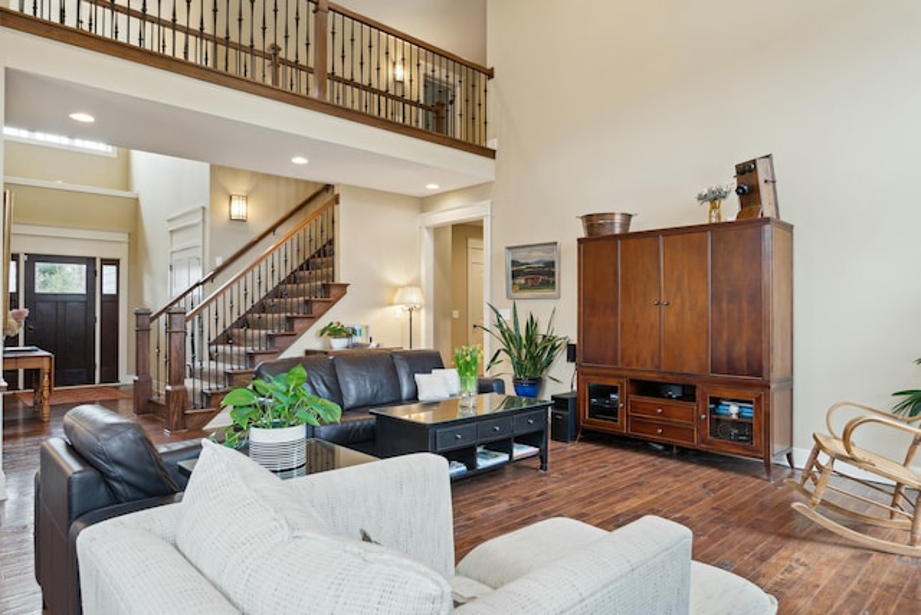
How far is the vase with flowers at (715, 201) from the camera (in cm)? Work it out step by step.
Edges: (714, 185), (714, 222)
Real size ≈ 30.6 cm
Size in the image = 222 - 185 = 37 px
Focal length ≈ 560 px
Distance from the camera = focal length · real size / size in the image = 560 · 30.6 / 37 = 463.1 cm
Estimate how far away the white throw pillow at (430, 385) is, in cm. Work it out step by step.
Edges: (416, 387), (448, 387)
Real size ≈ 26.7 cm
Size in the image = 448 - 416 = 32 px
Distance from the camera = focal length · real size / size in the image = 560 · 26.7 / 32 = 467.2 cm
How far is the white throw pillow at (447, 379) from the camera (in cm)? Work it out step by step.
Edges: (436, 368), (458, 395)
Real size ≈ 29.5 cm
Size in the image = √((458 - 436)² + (395 - 368)²) = 35 px
Distance from the camera = focal length · real size / size in the image = 560 · 29.5 / 35 = 472.0 cm
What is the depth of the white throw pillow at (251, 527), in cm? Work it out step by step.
Edges: (203, 440), (317, 532)
Real size ≈ 27.6 cm
Size in the image = √((317 - 203)² + (532 - 440)²) = 146 px
Distance from the camera = focal length · real size / size in the image = 560 · 27.6 / 146 = 105.9 cm
